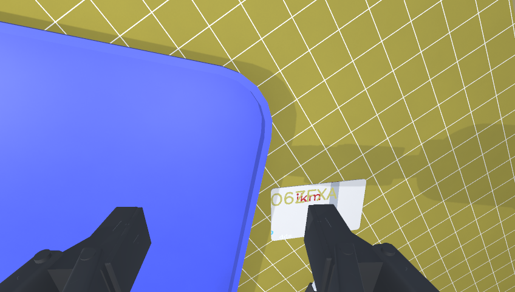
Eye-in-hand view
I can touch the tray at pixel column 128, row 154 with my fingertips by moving 0.07 meters to the left, 0.00 meters up and 0.07 meters forward.
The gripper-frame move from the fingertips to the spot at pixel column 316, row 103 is 0.06 meters to the right, 0.03 meters up and 0.09 meters forward.
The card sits 0.11 meters from the gripper's fingertips.
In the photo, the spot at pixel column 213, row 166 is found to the left of the gripper.
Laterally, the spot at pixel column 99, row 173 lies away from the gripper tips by 0.10 meters to the left.
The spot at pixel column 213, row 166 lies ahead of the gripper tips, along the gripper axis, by 0.07 meters.
